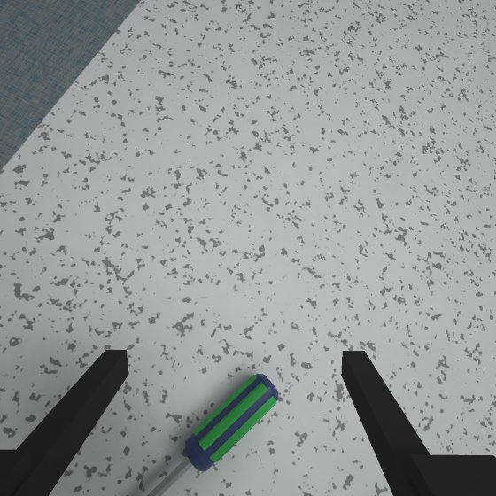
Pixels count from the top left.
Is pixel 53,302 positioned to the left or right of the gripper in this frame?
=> Left.
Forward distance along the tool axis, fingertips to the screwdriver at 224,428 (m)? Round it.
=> 0.05 metres in the pointing direction.
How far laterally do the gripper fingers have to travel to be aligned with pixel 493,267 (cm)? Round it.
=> Something like 22 centimetres to the right.
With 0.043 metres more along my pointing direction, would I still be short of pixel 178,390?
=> yes
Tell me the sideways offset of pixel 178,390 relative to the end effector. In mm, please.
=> From here, 43 millimetres to the left.
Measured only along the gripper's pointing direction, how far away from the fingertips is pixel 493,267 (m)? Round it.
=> Around 0.16 metres forward.
